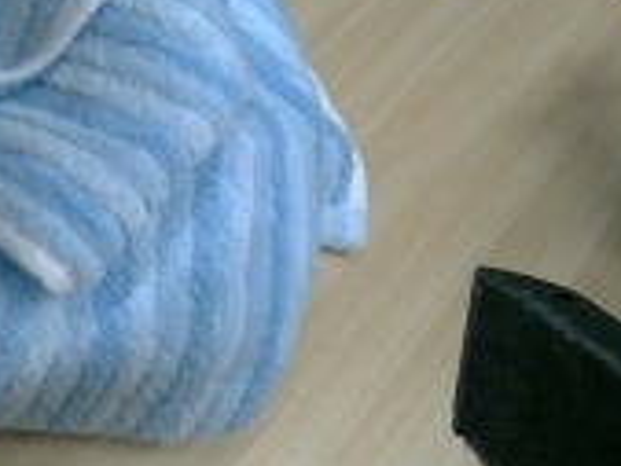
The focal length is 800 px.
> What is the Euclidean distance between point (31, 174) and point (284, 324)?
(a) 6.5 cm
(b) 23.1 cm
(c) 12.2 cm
(a)
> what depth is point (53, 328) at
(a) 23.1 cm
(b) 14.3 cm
(b)
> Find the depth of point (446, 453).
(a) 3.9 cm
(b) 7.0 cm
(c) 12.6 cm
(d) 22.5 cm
(d)
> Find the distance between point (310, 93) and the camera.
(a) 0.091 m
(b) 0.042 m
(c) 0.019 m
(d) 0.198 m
(d)
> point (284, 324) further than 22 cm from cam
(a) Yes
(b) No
(b)
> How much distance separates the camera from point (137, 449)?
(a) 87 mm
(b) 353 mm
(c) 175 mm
(c)
